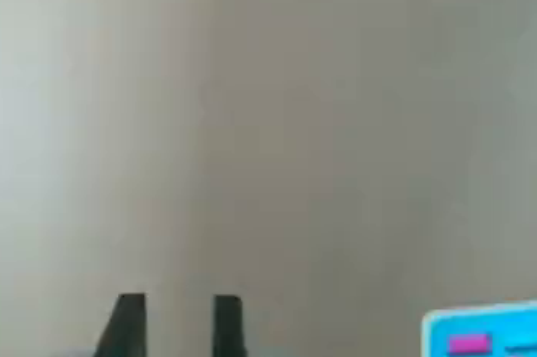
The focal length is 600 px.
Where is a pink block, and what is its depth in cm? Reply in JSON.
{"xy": [477, 343], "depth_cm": 32.9}
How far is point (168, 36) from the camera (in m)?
0.298
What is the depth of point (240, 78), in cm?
30.3
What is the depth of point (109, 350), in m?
0.120
